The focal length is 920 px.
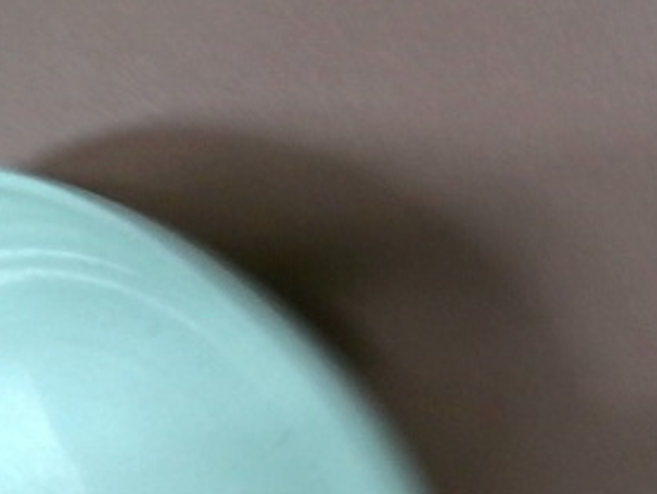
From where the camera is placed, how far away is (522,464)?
0.664ft

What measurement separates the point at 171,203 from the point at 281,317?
4.3 centimetres

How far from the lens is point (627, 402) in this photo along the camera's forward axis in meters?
0.190

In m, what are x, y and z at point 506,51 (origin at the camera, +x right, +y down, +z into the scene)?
(0.037, -0.040, 0.190)

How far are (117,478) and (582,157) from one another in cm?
12.1

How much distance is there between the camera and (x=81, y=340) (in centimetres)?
20.1

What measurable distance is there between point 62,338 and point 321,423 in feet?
0.191

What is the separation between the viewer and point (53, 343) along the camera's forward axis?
0.204m

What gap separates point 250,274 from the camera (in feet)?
0.752

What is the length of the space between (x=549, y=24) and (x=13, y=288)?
12.4 cm

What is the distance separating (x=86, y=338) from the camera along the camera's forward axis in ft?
0.657

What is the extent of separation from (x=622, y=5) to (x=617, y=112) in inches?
0.81

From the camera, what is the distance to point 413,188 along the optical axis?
0.204 metres

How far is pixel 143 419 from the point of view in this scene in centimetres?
19.9

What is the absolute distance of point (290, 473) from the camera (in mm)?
191

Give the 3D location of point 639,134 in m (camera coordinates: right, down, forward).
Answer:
(0.062, -0.023, 0.180)

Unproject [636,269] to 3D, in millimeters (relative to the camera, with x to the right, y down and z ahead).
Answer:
(64, 5, 185)
